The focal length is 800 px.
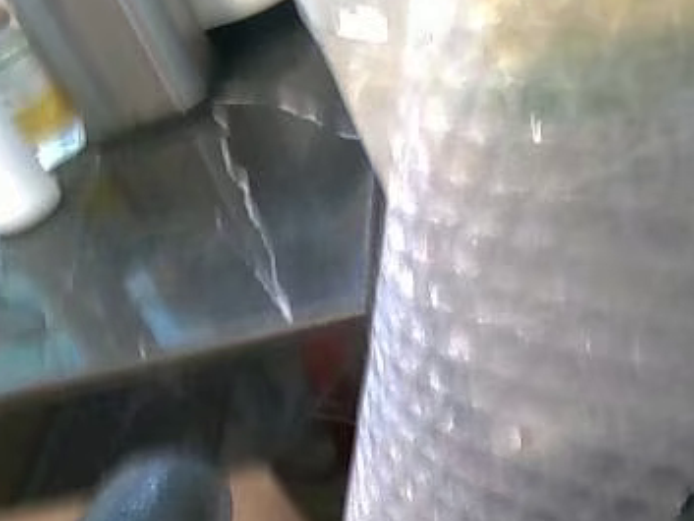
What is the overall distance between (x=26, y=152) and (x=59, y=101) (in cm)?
6.0

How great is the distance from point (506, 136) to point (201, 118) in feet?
1.622

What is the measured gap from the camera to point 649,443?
0.133 metres

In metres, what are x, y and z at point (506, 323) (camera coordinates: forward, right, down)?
(0.138, 0.028, 0.011)

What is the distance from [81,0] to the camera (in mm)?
589

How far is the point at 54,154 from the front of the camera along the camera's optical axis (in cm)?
63.4

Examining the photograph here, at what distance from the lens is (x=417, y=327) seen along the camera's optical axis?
0.156 m

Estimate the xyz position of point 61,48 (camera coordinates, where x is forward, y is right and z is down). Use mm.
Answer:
(610, -206, -153)

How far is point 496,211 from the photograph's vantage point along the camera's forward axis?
0.132 metres

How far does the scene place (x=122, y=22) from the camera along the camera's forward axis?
0.601 meters

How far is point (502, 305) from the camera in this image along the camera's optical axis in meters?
0.137

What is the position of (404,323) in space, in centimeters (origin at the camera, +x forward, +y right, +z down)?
(16.2, 1.2, 1.3)

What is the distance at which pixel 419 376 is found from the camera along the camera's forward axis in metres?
0.160

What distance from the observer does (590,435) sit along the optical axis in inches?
5.46
